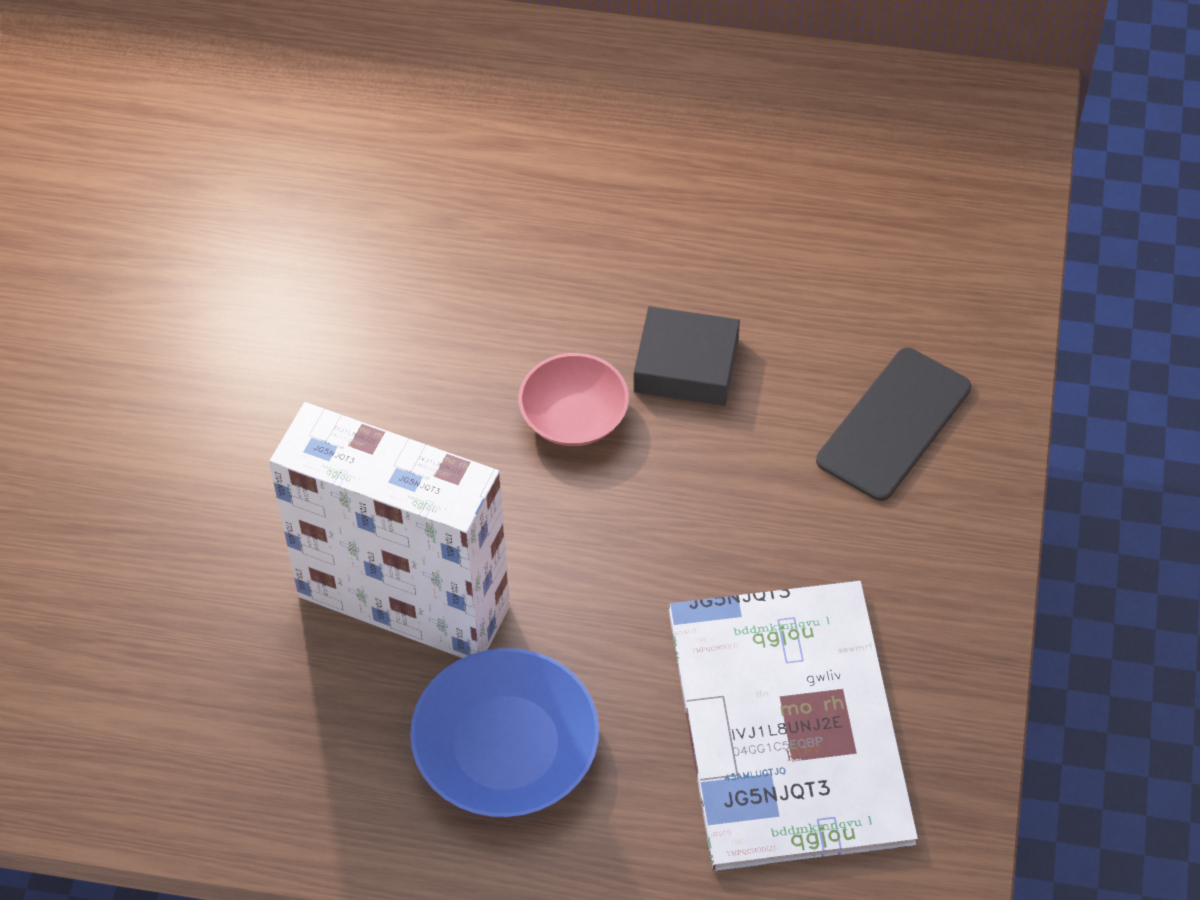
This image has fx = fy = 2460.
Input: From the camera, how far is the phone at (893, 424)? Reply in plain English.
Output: It's 2.08 metres away.
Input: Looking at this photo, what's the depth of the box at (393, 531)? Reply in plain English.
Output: 1.84 metres, roughly.
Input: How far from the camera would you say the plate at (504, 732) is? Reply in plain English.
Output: 1.93 metres, roughly.
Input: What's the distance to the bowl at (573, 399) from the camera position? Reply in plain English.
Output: I'd estimate 2.11 metres.
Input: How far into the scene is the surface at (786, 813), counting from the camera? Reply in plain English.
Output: Approximately 1.88 metres.
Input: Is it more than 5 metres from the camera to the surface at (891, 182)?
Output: No
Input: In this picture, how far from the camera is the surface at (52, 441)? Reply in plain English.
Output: That's 2.09 metres.
